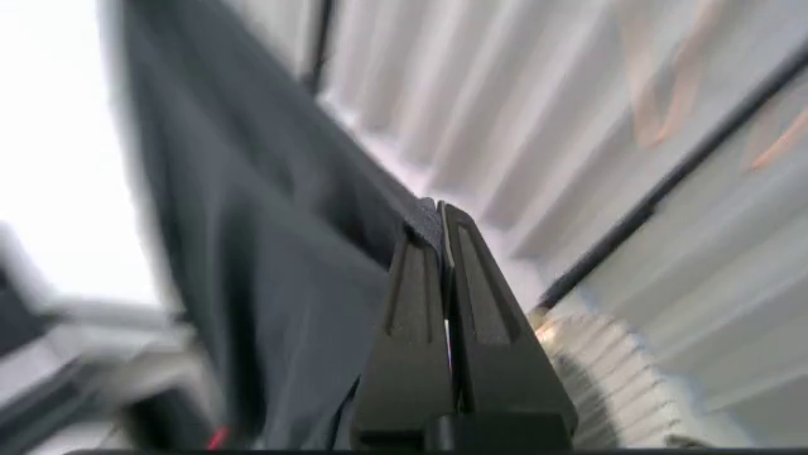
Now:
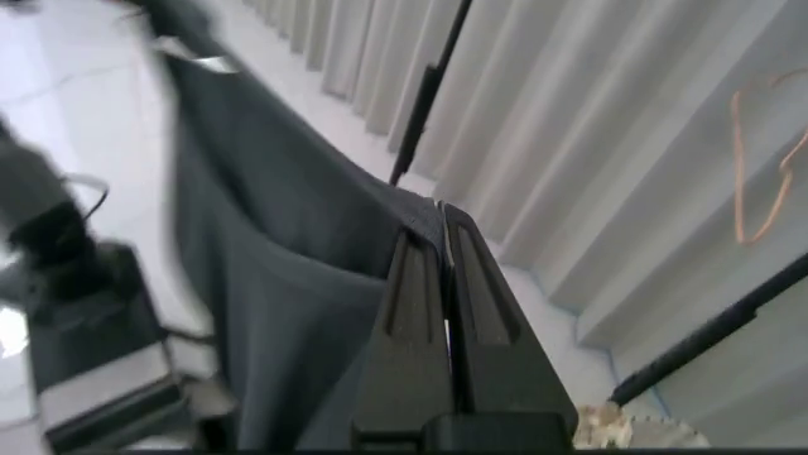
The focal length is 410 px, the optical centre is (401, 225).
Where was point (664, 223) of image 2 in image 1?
[578, 131]
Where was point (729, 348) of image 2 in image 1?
[638, 241]
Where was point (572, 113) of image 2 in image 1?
[484, 25]
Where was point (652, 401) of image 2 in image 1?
[576, 298]
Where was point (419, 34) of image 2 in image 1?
out of view
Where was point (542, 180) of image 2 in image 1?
[461, 100]
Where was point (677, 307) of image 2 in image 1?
[593, 210]
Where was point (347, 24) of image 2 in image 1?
out of view
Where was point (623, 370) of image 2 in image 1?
[549, 276]
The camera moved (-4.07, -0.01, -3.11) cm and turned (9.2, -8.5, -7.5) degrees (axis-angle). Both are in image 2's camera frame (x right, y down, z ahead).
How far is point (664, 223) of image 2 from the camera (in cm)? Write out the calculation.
Match in image 1: (578, 131)
Lens distortion: small
Corrected for the turn = (578, 131) rotated by (-9.2, 8.5, 7.5) degrees = (659, 223)
Disparity in x = 659 - 664 = -5 px, too small to triangulate
Estimated depth: about 118.6 cm
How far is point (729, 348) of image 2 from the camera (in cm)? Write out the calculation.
Match in image 1: (638, 241)
Lens distortion: small
Corrected for the turn = (638, 241) rotated by (-9.2, 8.5, 7.5) degrees = (726, 353)
Disparity in y = 353 - 348 = 5 px, too small to triangulate
Estimated depth: about 112.6 cm
